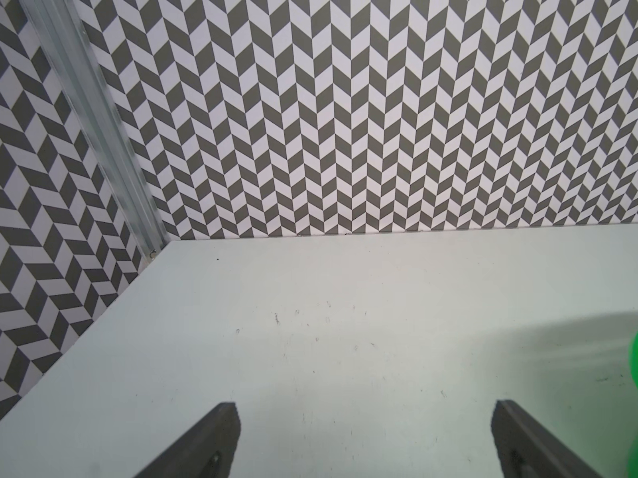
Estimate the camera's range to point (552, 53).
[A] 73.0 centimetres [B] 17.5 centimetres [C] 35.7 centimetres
C
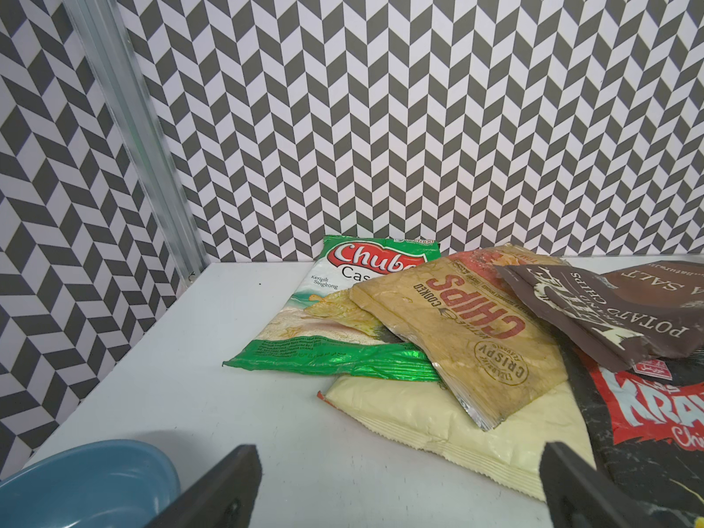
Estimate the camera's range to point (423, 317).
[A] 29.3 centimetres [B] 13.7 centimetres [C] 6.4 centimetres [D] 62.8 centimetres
A
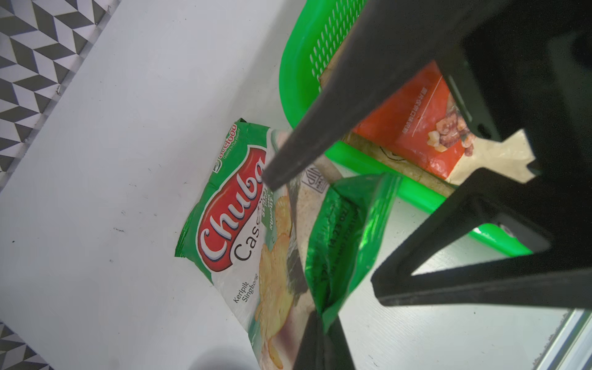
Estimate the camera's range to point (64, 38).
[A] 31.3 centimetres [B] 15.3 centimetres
A
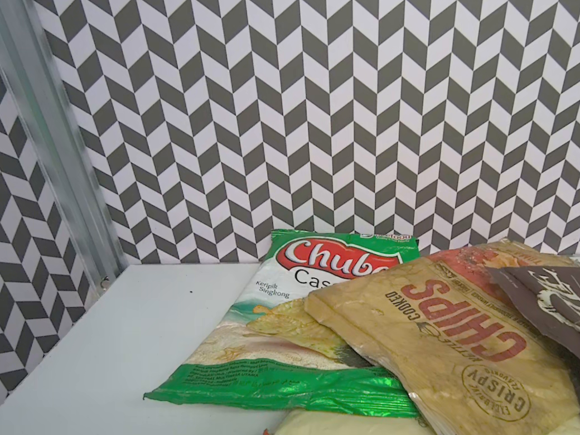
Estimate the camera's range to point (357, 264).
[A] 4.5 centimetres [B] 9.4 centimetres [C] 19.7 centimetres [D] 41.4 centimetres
D
